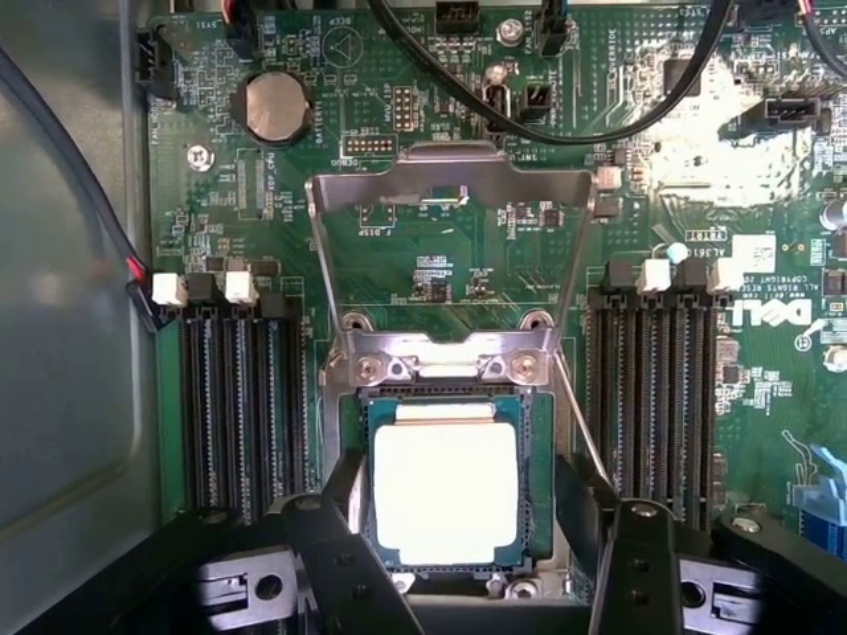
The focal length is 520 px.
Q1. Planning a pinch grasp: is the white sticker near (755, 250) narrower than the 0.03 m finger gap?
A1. yes

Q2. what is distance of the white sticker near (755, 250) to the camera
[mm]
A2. 160 mm

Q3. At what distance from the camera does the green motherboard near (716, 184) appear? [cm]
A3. 16 cm

